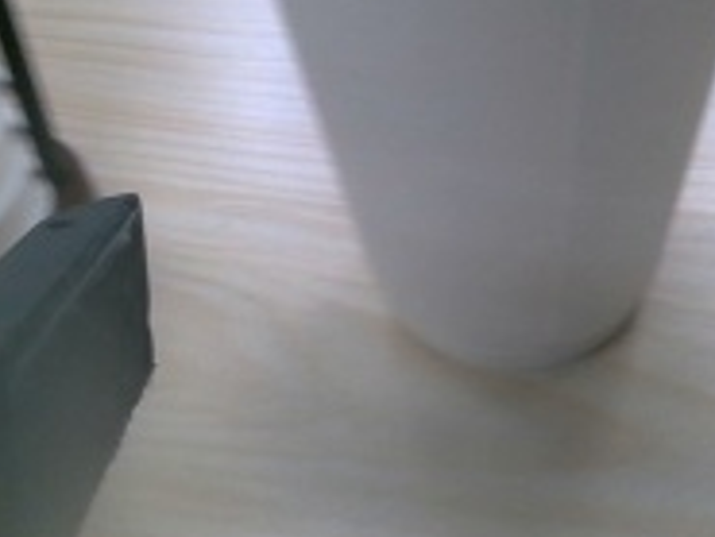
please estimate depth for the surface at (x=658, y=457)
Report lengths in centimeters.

approximately 14.9 centimeters

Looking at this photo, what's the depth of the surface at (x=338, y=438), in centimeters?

approximately 16.2 centimeters

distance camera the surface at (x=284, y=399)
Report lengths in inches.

approximately 6.7 inches

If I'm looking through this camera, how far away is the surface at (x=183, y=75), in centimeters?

approximately 26.3 centimeters

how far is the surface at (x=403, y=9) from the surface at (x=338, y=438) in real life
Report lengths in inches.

approximately 3.4 inches

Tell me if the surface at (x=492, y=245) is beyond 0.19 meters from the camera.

no

